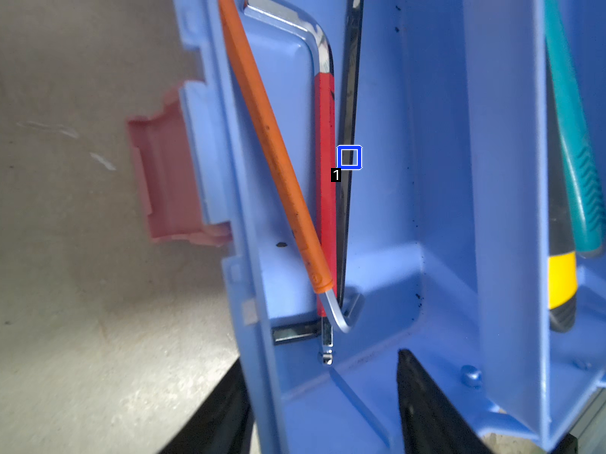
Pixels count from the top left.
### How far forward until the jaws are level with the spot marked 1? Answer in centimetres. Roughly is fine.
Ignoring sideways offset, the spot marked 1 is ahead of the fingertips along the gripper's pointing direction by 8 cm.

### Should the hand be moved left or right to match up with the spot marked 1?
In the photo, the spot marked 1 is found to the right of the gripper.

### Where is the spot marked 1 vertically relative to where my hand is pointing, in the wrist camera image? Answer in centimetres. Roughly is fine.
The TCP, moving up or down in the tool frame to center on the spot marked 1, needs to go 5 cm up.

